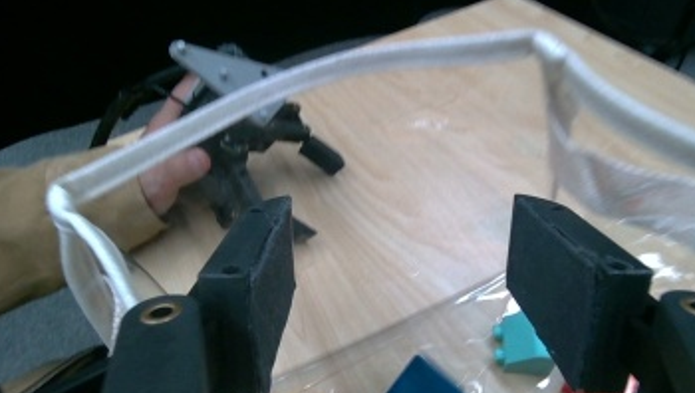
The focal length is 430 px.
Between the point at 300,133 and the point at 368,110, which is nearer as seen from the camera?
the point at 300,133

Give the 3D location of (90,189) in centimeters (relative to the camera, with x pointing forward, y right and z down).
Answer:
(14.7, -8.6, -0.2)

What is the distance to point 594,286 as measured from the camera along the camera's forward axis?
68mm

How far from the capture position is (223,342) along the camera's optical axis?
0.072 metres

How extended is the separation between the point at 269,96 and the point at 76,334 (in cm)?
117.2

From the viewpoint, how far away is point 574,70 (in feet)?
0.444

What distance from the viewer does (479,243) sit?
0.337 m

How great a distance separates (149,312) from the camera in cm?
6.6

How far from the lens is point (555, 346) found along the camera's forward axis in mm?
81

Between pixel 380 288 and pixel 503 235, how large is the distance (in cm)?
10.8

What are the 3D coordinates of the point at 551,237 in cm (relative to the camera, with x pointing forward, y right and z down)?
(8.2, 4.0, 0.8)

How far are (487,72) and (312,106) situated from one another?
0.201 meters

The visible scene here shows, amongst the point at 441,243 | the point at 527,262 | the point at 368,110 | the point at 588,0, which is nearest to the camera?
the point at 527,262

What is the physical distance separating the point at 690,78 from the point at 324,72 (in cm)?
171.0

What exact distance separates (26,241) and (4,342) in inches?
41.60

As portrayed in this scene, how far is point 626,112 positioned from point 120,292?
14.1cm

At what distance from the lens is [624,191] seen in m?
0.159

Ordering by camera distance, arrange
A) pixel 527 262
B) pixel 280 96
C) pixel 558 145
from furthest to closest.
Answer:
pixel 280 96, pixel 558 145, pixel 527 262

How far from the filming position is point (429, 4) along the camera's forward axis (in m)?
1.489

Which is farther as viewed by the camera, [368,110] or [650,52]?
[650,52]

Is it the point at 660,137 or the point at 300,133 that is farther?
the point at 300,133

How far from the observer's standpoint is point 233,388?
75mm

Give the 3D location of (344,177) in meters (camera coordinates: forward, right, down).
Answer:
(0.402, -0.002, -0.018)
